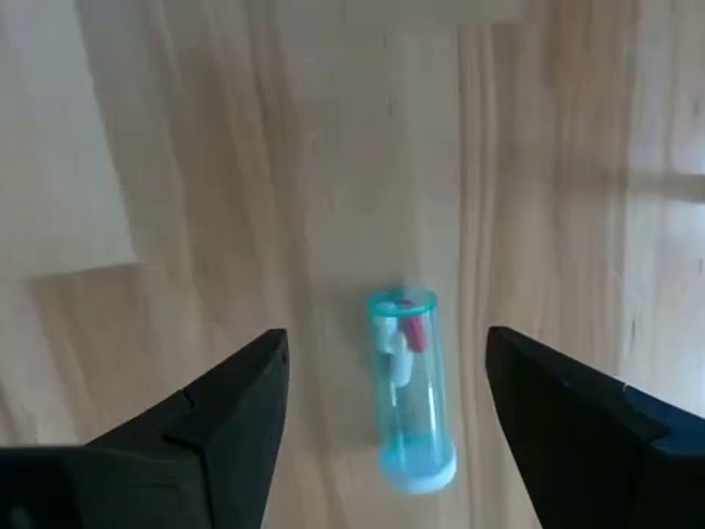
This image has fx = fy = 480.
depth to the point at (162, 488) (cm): 4.9
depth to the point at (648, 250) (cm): 17.3
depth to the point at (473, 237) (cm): 16.0
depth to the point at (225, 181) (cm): 14.3
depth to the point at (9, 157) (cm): 13.2
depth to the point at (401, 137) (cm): 14.8
